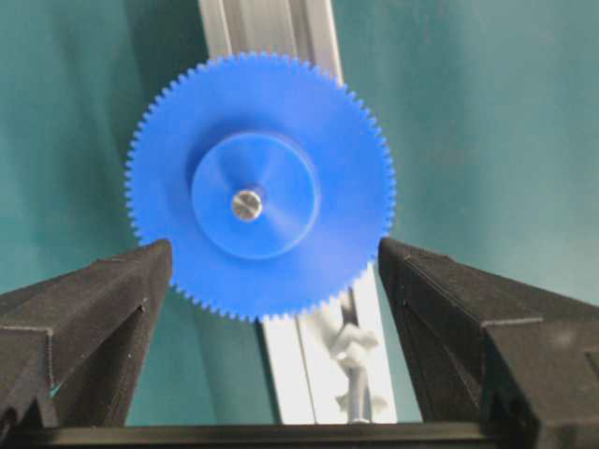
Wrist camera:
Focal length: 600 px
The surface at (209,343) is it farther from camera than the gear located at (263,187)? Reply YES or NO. YES
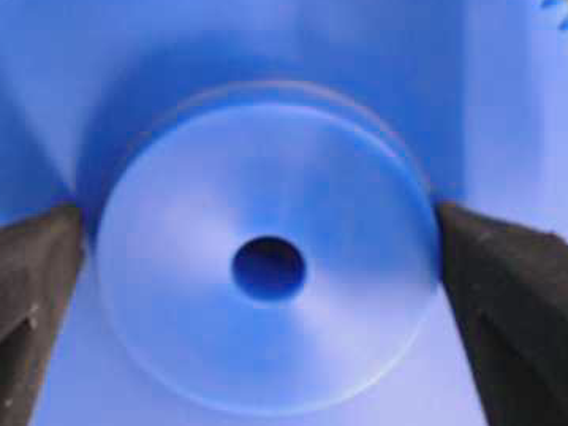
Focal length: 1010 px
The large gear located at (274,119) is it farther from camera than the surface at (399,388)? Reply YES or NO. NO
